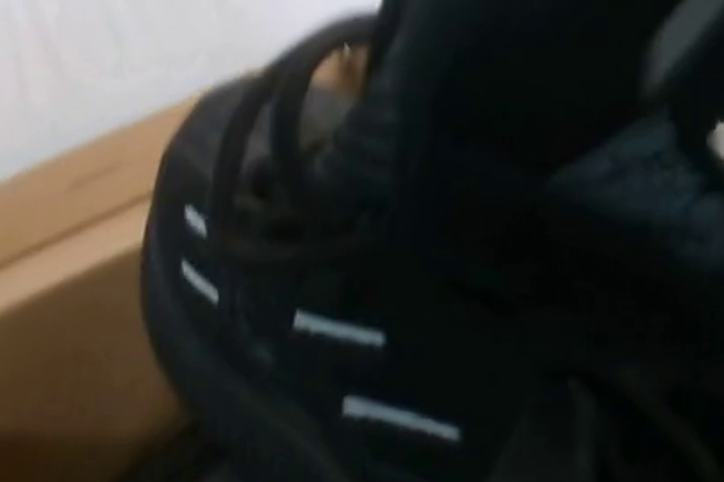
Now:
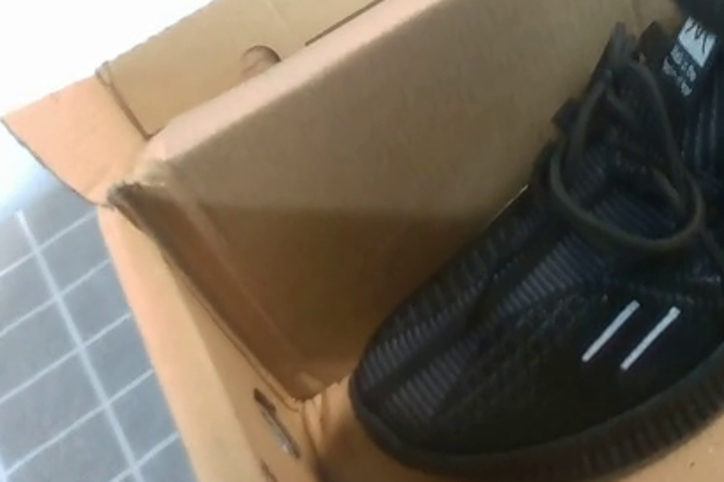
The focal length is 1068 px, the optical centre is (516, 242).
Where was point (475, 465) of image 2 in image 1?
out of view
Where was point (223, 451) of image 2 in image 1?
out of view
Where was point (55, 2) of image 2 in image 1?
out of view
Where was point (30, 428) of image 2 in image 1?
out of view
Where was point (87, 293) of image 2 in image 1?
out of view
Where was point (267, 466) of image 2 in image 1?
out of view
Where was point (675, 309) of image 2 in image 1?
out of view
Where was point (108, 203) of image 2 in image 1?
out of view
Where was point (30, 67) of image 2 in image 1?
out of view
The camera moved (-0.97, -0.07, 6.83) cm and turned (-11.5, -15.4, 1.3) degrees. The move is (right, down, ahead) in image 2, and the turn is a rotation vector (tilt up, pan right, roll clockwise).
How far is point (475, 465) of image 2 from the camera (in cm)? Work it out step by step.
Same point in image 1: out of view, so can't triangulate
Estimated depth: about 32.7 cm
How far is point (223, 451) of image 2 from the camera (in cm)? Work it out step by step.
Same point in image 1: out of view, so can't triangulate
Estimated depth: about 25.8 cm
